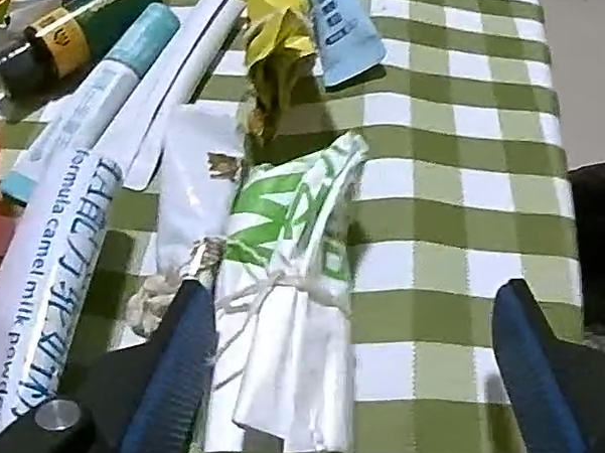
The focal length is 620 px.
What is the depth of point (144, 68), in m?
0.204
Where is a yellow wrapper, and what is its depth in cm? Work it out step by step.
Position in the image: (280, 42)
Edges: (246, 62), (309, 62)
Apparent size = 309 − 246 = 63 px
Actual size ≈ 1.9 cm
Distance from the camera = focal length × actual size / apparent size = 620 × 1.9 / 63 = 18.7 cm
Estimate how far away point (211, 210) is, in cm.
14.9
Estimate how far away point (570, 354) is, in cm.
9.0
